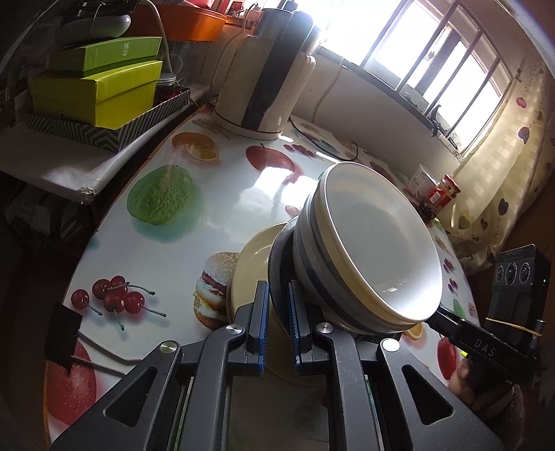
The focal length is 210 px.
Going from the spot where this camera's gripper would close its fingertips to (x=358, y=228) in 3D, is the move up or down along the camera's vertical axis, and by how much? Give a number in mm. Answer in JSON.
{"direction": "up", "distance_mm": 38}

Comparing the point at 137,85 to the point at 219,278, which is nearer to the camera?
the point at 219,278

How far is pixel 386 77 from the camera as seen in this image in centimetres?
45.4

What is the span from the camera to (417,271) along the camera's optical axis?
130 mm

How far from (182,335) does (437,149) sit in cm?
89.3

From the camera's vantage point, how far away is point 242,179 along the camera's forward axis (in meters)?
0.268

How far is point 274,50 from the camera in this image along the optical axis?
0.192 meters

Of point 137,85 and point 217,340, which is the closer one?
point 217,340

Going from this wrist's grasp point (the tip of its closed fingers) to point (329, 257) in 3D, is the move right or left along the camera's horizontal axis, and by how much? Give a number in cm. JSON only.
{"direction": "right", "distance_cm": 2.3}

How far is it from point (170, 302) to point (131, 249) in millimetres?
60

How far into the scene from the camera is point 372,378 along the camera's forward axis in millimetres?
61

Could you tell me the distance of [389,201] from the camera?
6.02 inches

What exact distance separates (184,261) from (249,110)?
0.864ft

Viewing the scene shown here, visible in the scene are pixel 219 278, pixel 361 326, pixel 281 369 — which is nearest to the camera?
pixel 361 326

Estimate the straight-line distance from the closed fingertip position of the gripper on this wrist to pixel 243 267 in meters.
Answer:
0.036

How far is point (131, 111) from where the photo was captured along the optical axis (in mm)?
240

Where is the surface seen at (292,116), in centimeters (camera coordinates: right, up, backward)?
(4.4, 31.7, -52.2)

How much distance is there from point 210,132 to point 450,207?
793 mm

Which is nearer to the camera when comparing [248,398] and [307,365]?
[307,365]

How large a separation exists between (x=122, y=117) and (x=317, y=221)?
0.332 metres

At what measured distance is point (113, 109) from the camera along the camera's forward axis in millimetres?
196

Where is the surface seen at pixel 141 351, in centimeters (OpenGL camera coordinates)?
(-9.8, -8.7, -11.5)

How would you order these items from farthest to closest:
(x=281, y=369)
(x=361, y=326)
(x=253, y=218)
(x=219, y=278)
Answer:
1. (x=253, y=218)
2. (x=219, y=278)
3. (x=281, y=369)
4. (x=361, y=326)

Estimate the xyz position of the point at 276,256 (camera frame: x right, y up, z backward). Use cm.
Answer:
(0.0, -1.4, -12.6)

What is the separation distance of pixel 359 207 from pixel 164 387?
156 millimetres

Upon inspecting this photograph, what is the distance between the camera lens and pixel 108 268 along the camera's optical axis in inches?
5.41

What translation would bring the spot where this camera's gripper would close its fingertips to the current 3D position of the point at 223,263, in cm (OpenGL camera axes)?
(-4.7, 0.6, -5.8)
